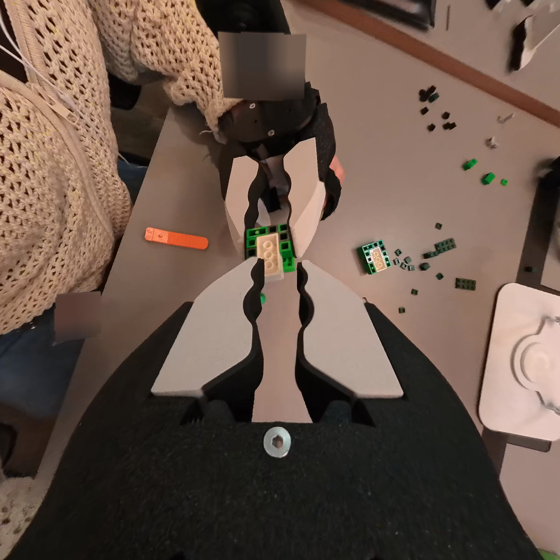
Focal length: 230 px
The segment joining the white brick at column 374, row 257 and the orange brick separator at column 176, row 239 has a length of 10.3in.
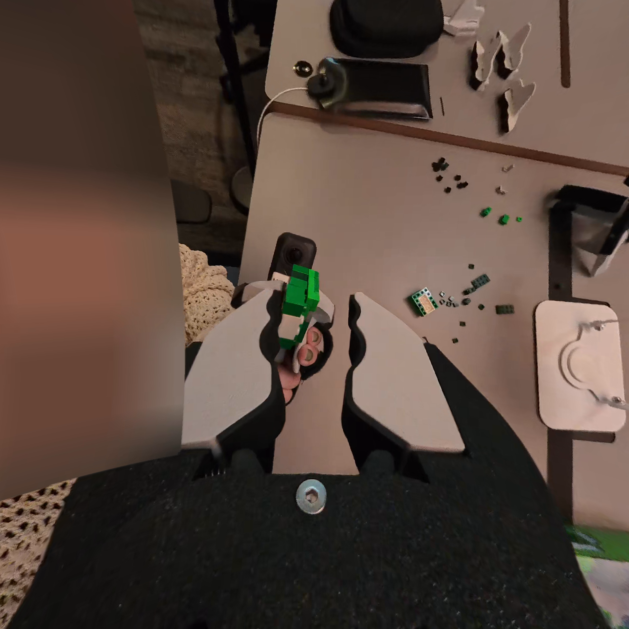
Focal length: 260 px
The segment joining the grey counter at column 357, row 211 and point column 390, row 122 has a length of 6.9in.
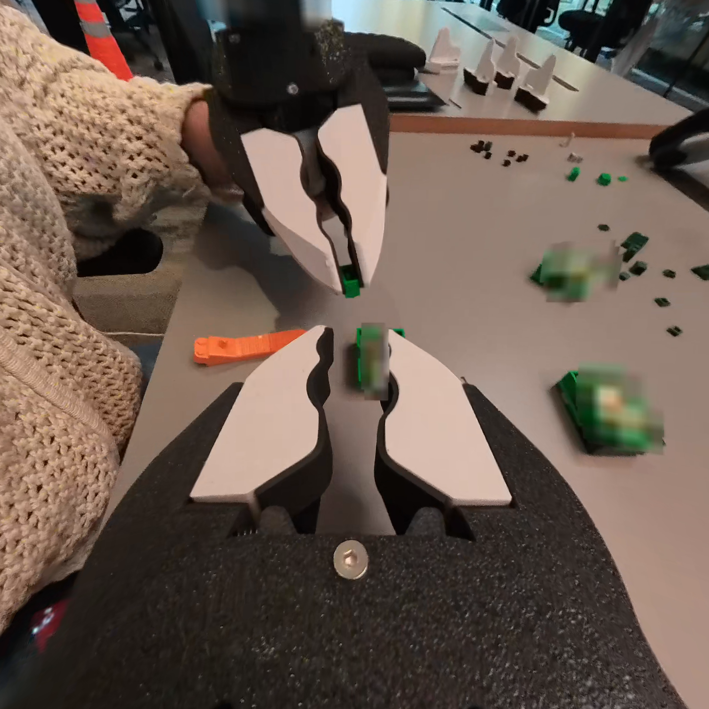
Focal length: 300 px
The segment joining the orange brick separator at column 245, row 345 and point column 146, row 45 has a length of 181.2in.
